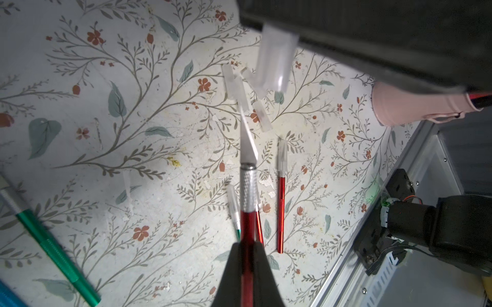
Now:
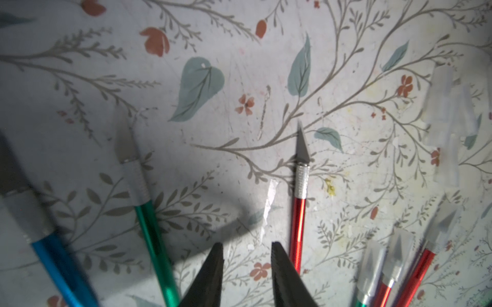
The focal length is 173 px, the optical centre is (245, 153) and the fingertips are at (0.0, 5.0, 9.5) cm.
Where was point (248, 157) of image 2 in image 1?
[98, 162]
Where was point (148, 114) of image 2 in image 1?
[11, 160]
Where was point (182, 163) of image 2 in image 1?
[47, 181]
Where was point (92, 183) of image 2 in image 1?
out of view
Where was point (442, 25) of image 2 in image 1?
[214, 44]
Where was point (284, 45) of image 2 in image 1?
[97, 92]
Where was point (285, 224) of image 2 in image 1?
[148, 195]
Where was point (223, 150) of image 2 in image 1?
[76, 164]
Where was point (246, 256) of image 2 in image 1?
[125, 226]
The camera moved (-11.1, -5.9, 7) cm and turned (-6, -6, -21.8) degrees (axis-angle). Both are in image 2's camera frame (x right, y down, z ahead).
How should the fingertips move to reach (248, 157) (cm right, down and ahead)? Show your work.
In image 1: (98, 162)
Lens distortion: small
With the camera's turn undone = (98, 162) rotated by (6, 6, 21.8) degrees = (134, 96)
Parallax in x = 134 - 248 = -114 px
Pixels from centre = 134 - 245 = -111 px
Depth = (focal length * move right - pixels from centre * move ahead) / parallax = (173 * (-11.1) - (-111) * 7) / (-114) = (-1920.3 - (-777)) / (-114) = -1143.3 / (-114) = 10.0 cm
Right of the camera = (x - centre x) * depth / focal length = (248 - 245) * 10.0 / 173 = 0.2 cm
Down from the camera = (y - centre y) * depth / focal length = (157 - 153) * 10.0 / 173 = 0.2 cm
From the fingertips = (right, down, depth) - fingertips = (0.2, 0.2, 10.0) - (0.0, 5.0, 9.5) = (0.2, -4.8, 0.5) cm
Between the fingers? no
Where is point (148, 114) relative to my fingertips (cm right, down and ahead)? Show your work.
In image 1: (11, 160)
Lens distortion: small
With the camera's turn undone = (11, 160) rotated by (6, 6, 21.8) degrees = (66, 67)
Parallax in x = 66 - 148 = -82 px
Pixels from centre = 66 - 245 = -179 px
Depth = (focal length * move right - pixels from centre * move ahead) / parallax = (173 * (-11.1) - (-179) * 7) / (-82) = (-1920.3 - (-1253)) / (-82) = -667.3 / (-82) = 8.1 cm
Right of the camera = (x - centre x) * depth / focal length = (148 - 245) * 8.1 / 173 = -4.5 cm
Down from the camera = (y - centre y) * depth / focal length = (114 - 153) * 8.1 / 173 = -1.8 cm
From the fingertips = (right, down, depth) - fingertips = (-4.5, -1.8, 8.1) - (0.0, 5.0, 9.5) = (-4.5, -6.8, -1.4) cm
Between the fingers? no
